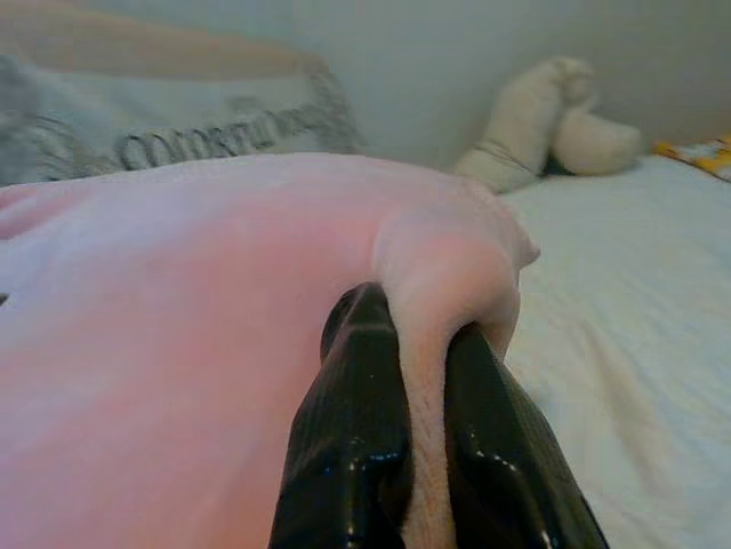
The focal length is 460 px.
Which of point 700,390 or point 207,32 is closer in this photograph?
point 700,390

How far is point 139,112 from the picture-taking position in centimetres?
60.4

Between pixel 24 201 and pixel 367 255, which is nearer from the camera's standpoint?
pixel 367 255

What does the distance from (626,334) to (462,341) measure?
1.647 ft

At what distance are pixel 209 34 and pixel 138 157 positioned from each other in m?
0.423

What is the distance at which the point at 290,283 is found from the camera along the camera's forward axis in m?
0.117

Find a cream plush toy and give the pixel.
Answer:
(538, 113)

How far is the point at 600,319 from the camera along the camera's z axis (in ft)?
1.741

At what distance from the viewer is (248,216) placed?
13.3 centimetres

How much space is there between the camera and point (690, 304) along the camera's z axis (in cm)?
52.7

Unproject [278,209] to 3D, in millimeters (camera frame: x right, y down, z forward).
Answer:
(-25, -17, 130)

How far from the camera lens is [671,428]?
370mm

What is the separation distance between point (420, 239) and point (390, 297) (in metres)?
0.017

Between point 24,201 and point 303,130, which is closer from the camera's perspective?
point 24,201

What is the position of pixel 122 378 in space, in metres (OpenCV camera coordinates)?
(-0.057, 0.025, 0.109)

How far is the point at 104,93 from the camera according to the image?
0.560m

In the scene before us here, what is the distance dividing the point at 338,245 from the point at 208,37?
90.8 cm

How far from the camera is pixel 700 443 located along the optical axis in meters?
0.353
